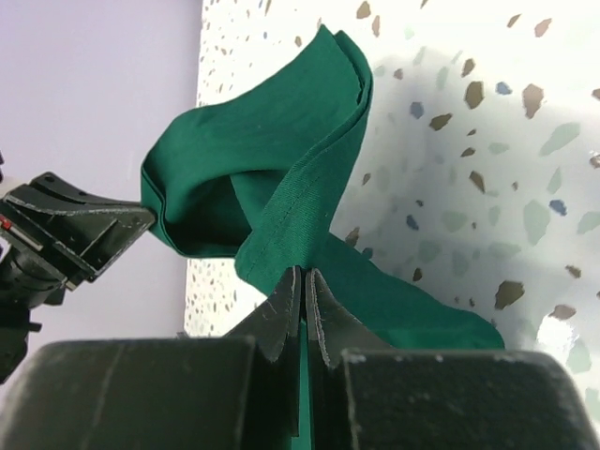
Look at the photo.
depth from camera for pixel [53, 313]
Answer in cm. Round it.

73 cm

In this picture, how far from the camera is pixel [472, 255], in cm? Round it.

26 cm

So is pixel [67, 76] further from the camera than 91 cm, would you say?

nope

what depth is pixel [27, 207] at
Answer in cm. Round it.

31 cm

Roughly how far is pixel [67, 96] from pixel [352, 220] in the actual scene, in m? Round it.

0.60 m

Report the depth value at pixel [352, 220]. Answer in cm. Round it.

36 cm

